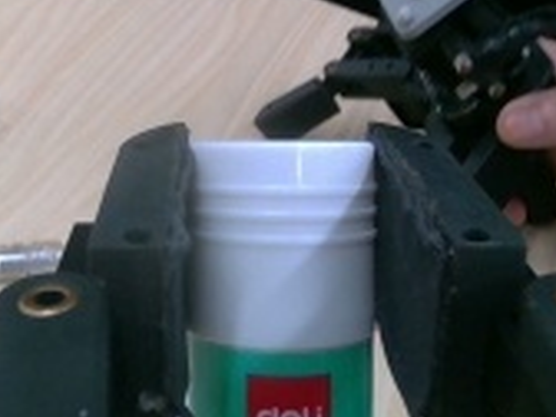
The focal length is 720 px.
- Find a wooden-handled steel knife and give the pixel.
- I don't see the wooden-handled steel knife anywhere in the frame.
- Find the glue stick and give the pixel.
- (279, 302)
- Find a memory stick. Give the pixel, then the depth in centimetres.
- I can't see the memory stick here.
